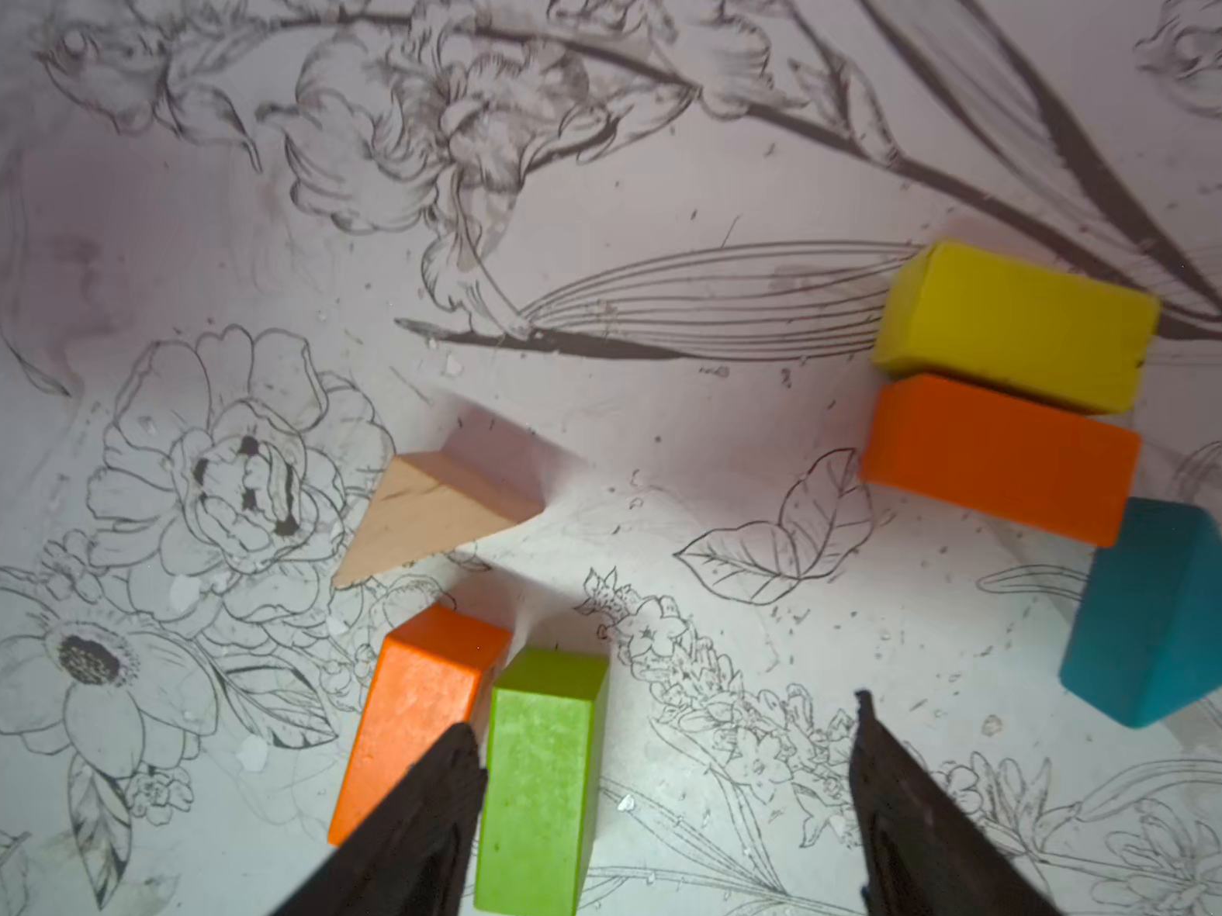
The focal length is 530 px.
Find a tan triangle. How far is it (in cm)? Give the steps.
Location: (434, 506)
Edges: (406, 454), (440, 552)
Apparent size = √((440 − 406)² + (552 − 454)²) = 104 px
Physical size ≈ 2.7 cm
Distance = focal length × physical size ÷ apparent size = 530 × 2.7 ÷ 104 = 13.8 cm
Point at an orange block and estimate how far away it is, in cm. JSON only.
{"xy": [1009, 457], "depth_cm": 14.1}
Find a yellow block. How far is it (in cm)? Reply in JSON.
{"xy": [1009, 324], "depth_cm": 14.0}
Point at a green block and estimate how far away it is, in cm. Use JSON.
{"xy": [548, 706], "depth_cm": 14.6}
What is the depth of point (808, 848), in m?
0.173
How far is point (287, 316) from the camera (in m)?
0.178
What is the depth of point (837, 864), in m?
0.172
